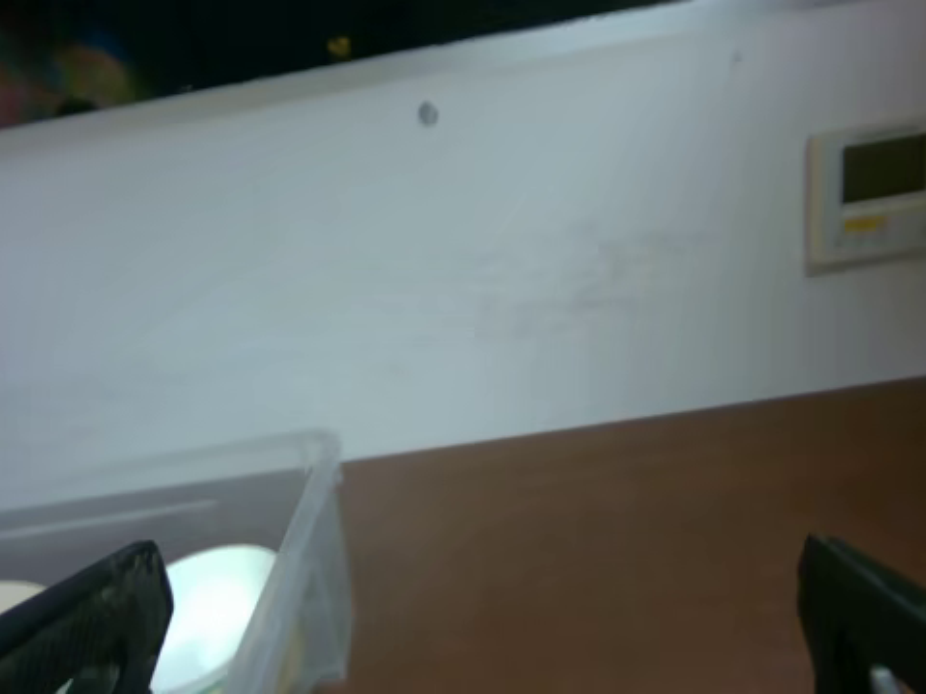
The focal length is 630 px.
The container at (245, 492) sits 382 mm from the gripper's fingertips.
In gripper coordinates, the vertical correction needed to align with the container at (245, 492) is 204 mm down.
